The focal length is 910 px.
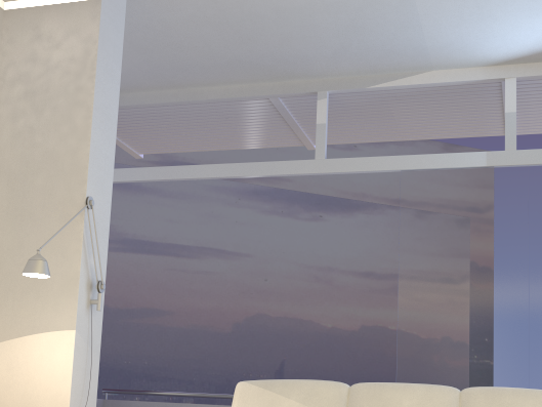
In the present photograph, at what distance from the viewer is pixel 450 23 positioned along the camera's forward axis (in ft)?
22.7

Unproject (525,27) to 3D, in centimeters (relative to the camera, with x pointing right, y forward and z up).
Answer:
(185, 695, 128)

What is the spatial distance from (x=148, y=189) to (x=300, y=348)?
312 cm

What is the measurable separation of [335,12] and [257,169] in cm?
172

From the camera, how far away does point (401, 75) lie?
7846mm

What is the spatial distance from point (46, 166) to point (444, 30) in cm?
322

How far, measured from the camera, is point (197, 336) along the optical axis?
12.3 metres

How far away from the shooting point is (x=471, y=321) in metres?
7.22

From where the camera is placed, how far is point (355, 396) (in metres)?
4.84

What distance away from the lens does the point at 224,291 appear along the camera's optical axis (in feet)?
41.2

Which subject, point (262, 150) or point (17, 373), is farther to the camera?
point (262, 150)

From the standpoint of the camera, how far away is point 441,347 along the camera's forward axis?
7.23 meters

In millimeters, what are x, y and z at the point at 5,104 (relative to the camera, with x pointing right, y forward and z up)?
(-1699, 5768, 638)

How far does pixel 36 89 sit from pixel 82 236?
1040 millimetres

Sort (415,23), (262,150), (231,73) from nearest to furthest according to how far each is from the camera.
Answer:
(415,23), (231,73), (262,150)

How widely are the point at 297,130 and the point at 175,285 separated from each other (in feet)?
13.1

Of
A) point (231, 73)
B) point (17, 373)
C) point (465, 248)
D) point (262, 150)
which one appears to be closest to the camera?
point (17, 373)

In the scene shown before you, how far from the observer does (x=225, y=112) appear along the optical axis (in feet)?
28.5

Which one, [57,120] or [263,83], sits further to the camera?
[263,83]

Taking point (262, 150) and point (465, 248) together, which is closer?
point (465, 248)

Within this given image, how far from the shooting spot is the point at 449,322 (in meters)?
7.26

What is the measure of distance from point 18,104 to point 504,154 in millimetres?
3865

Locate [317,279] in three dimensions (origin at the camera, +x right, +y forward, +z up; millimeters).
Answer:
(664, 13211, -1101)
